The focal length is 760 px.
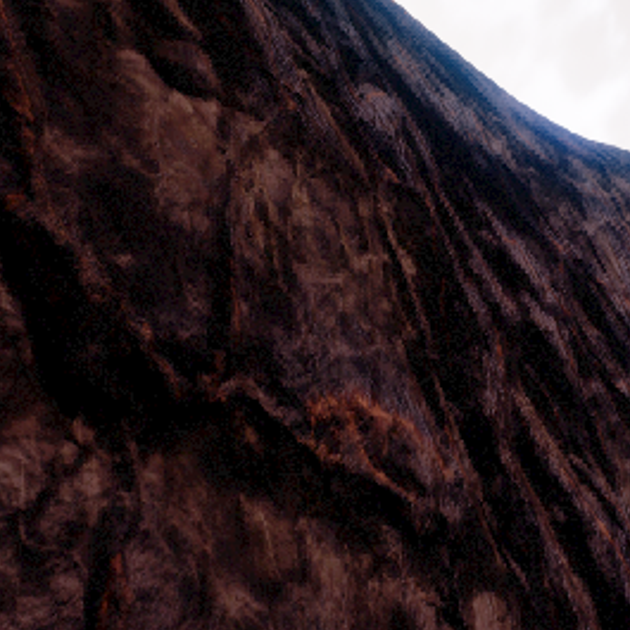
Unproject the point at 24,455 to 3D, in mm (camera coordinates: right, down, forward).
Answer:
(-401, 196, 1212)

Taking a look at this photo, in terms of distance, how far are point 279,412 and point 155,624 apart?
0.55 meters

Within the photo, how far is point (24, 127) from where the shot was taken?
4.76 ft

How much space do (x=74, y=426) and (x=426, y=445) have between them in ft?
3.80

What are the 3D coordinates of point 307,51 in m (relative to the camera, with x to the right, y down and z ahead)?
(-0.01, -0.95, 2.70)

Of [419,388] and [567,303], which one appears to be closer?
[419,388]

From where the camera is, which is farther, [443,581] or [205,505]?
[443,581]

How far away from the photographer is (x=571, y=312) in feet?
13.2

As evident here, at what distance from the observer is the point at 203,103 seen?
198 centimetres

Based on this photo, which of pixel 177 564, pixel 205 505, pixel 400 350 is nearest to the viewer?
pixel 177 564

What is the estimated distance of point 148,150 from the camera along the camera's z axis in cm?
172

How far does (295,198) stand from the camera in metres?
2.17

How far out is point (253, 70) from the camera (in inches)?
89.1

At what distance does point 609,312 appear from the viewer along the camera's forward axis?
15.2ft

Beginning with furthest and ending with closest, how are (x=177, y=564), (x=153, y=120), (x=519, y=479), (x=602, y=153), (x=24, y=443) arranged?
(x=602, y=153) > (x=519, y=479) > (x=153, y=120) > (x=177, y=564) > (x=24, y=443)

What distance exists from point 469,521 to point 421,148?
1.72m

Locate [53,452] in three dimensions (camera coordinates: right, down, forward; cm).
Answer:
(-37, 20, 125)

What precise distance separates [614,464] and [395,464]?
187 centimetres

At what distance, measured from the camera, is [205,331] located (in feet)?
5.33

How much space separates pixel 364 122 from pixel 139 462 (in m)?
1.83

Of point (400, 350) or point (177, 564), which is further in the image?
point (400, 350)

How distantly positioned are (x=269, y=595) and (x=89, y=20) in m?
1.26

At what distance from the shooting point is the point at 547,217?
15.5ft
